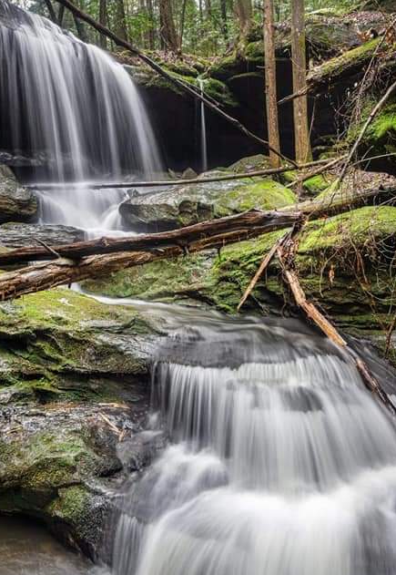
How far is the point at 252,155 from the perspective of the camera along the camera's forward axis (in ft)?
49.0

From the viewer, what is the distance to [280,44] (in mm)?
12797

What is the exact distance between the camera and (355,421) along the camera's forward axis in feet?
15.2

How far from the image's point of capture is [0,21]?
40.0 ft

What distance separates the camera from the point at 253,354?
5.57m

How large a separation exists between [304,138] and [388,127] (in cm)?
568

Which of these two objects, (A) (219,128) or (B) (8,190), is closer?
(B) (8,190)

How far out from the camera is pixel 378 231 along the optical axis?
5630 mm

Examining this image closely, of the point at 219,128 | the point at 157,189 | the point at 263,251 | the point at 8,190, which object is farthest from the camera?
the point at 219,128

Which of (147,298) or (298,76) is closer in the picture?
(147,298)

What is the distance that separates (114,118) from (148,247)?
1082 cm

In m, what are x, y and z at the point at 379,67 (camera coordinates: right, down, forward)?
(1.55, -1.85, 4.25)

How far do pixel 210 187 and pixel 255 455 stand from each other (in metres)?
6.78

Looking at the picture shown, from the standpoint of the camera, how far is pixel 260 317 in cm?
684

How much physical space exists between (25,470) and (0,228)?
606 centimetres

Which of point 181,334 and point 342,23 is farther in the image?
point 342,23

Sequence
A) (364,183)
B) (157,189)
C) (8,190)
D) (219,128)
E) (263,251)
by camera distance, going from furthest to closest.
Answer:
(219,128) → (157,189) → (8,190) → (263,251) → (364,183)

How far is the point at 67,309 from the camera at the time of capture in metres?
5.76

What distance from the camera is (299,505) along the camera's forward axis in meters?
3.89

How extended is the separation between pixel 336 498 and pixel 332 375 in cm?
153

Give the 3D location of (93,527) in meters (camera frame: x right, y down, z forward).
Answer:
(-0.84, 1.92, 3.74)

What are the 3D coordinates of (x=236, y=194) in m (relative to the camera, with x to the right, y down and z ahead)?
(0.76, -1.79, 9.68)

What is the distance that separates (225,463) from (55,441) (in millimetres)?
1580
